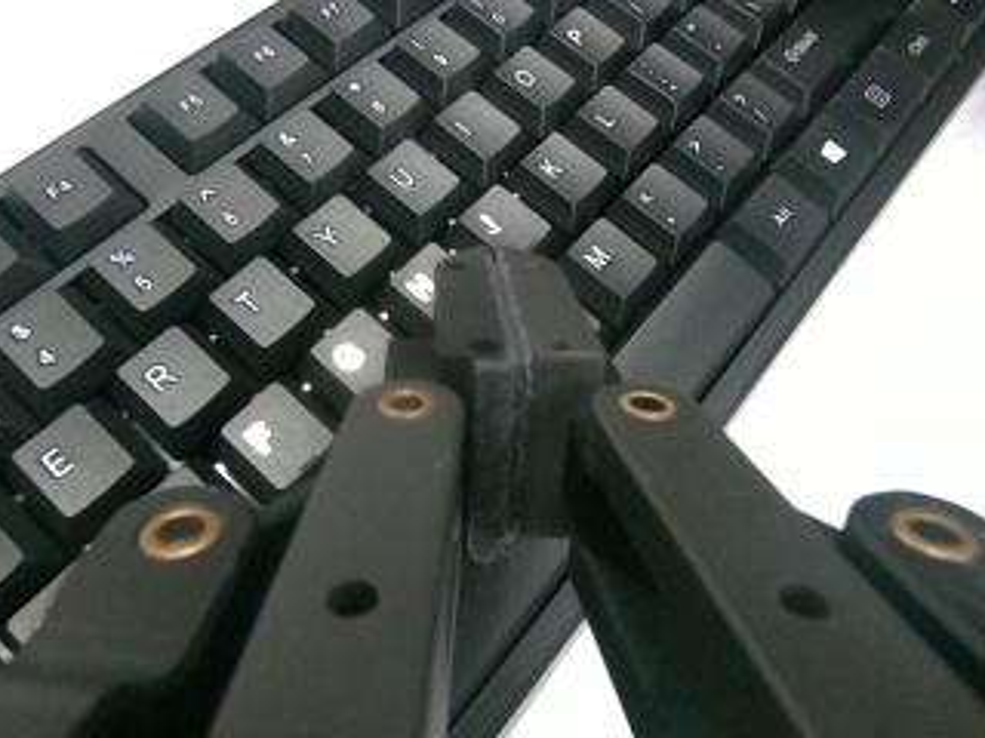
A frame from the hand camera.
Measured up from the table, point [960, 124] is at 0.000 m.
